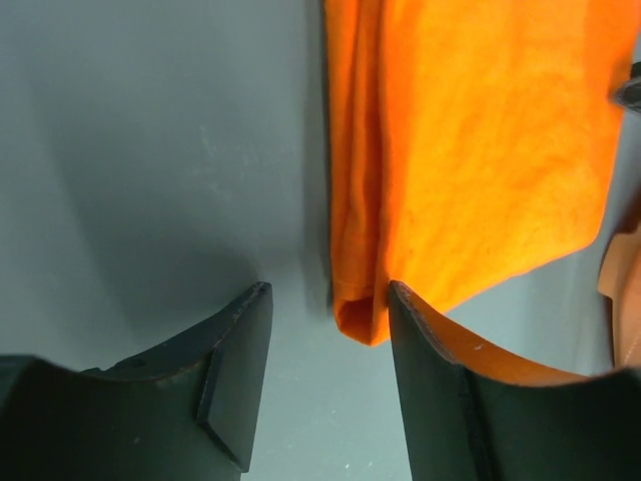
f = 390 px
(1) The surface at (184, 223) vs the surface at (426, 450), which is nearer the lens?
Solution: the surface at (426, 450)
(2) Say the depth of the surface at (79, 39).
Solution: 9.6 centimetres
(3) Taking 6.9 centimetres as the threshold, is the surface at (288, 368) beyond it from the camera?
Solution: yes
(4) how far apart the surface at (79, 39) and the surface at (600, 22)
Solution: 24.9 centimetres
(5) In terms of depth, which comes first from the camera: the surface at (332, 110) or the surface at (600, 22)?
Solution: the surface at (332, 110)
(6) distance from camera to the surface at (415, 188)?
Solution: 15.3 centimetres
